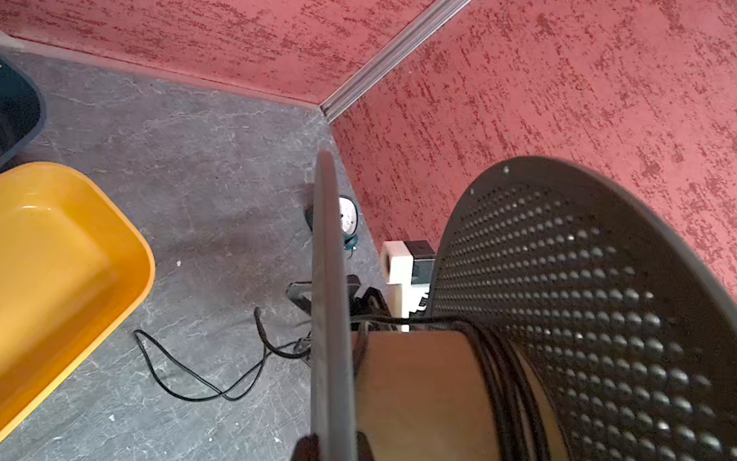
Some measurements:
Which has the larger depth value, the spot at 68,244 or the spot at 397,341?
I'd go with the spot at 68,244.
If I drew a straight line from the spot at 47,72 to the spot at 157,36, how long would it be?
Approximately 6.2 inches.
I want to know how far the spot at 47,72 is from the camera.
Maybe 19.0 inches.
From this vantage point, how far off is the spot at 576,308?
Roughly 4.4 inches.
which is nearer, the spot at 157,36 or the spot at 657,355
The nearer one is the spot at 657,355.
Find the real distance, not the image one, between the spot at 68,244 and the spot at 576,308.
Around 19.4 inches, point to point.
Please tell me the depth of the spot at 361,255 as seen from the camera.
It's roughly 33.2 inches from the lens.
